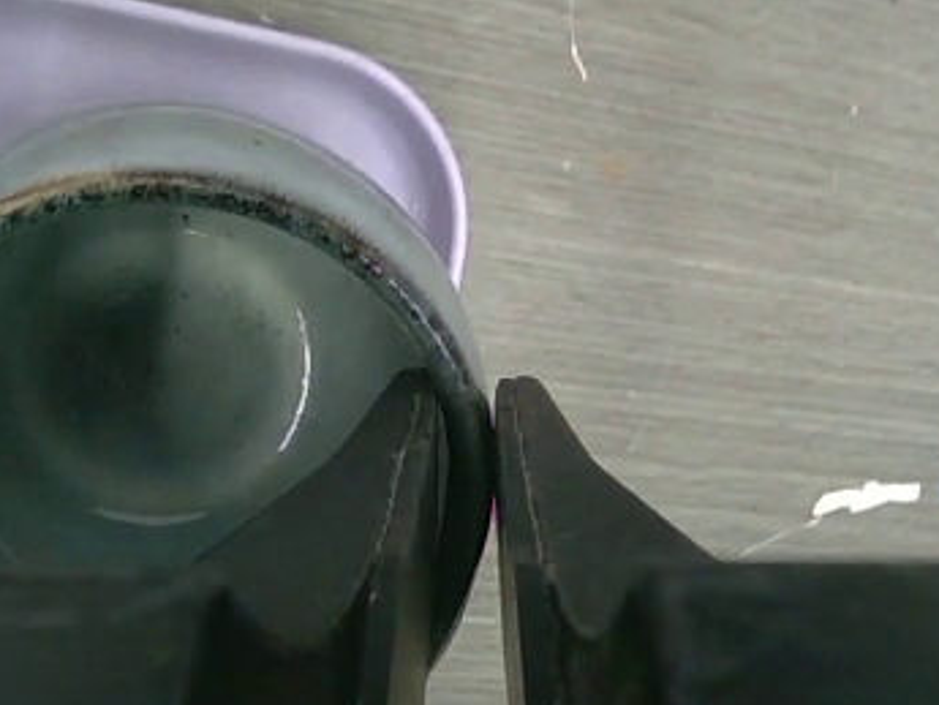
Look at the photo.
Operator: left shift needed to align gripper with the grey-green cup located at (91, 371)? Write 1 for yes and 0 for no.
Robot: 1
